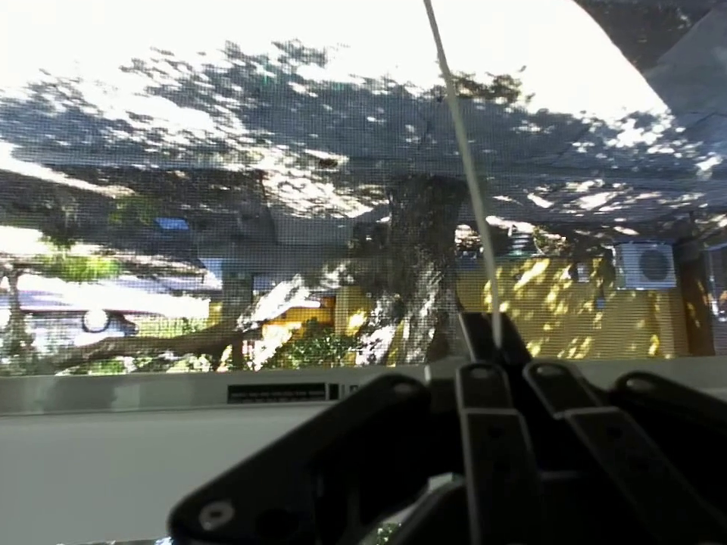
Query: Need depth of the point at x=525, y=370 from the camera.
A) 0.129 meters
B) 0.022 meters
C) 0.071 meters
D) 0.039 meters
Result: A
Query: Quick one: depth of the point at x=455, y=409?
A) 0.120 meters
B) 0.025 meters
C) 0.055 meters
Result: A
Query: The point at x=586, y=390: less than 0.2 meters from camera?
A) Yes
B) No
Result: A
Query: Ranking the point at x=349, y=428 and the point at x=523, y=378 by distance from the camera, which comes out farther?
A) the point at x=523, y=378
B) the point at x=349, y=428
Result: A
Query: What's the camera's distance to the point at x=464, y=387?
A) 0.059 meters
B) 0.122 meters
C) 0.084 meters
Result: B
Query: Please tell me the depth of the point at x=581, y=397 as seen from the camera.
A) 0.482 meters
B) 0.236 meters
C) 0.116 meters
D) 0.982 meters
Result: C
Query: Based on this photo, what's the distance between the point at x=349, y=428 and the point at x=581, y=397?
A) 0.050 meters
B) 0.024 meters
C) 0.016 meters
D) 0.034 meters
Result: A
